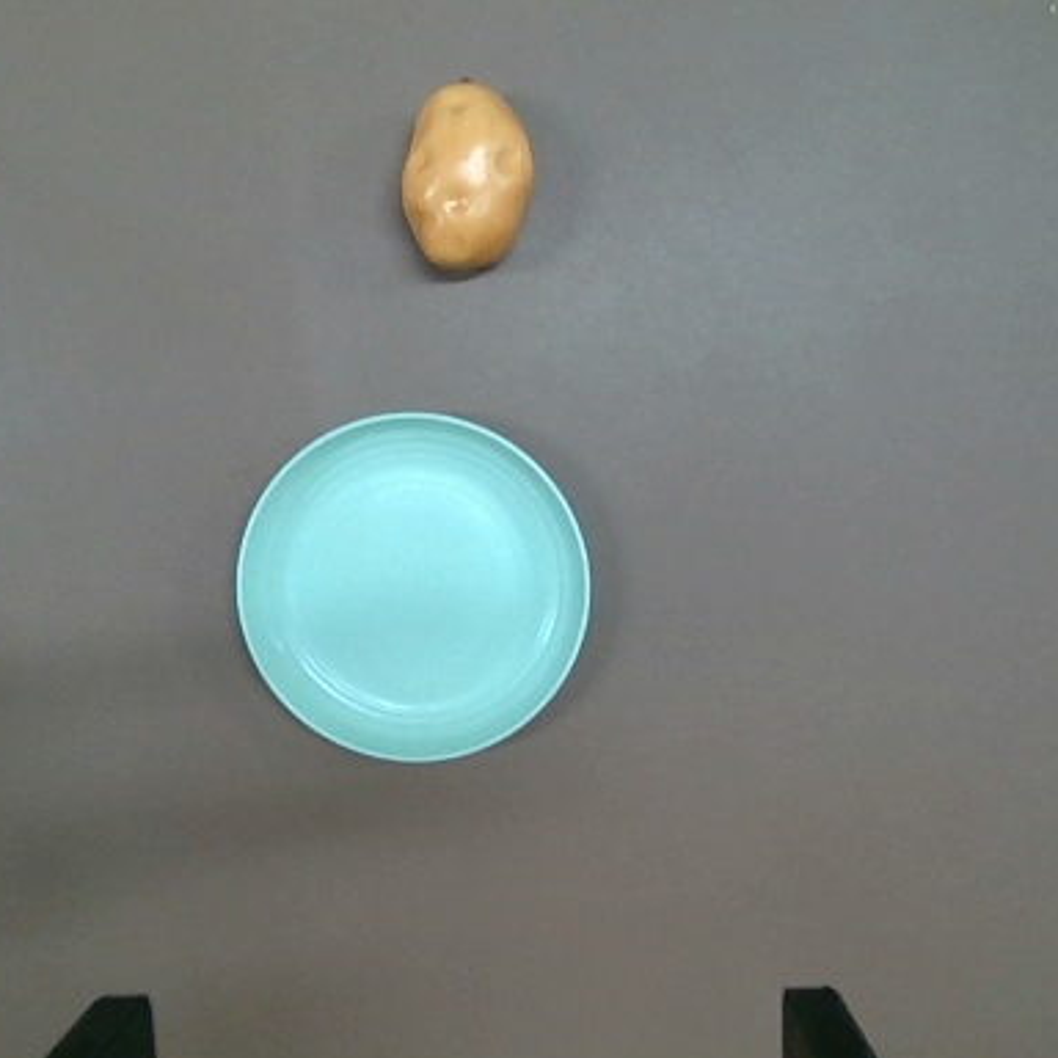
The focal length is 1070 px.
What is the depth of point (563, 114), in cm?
57.6
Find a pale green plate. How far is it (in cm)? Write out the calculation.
Position in the image: (417, 588)
Opposite edges: (238, 588), (590, 588)
Apparent size = 590 - 238 = 352 px
True size: about 19.7 cm
Depth = focal length * true size / apparent size = 1070 * 19.7 / 352 = 59.9 cm
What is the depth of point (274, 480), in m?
0.582
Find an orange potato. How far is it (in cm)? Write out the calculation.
Position in the image: (469, 177)
Opposite edges: (443, 271), (493, 88)
Apparent size = sqrt((493 - 443)^2 + (271 - 88)^2) = 190 px
True size: about 9.3 cm
Depth = focal length * true size / apparent size = 1070 * 9.3 / 190 = 52.4 cm
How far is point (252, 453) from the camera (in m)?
0.603
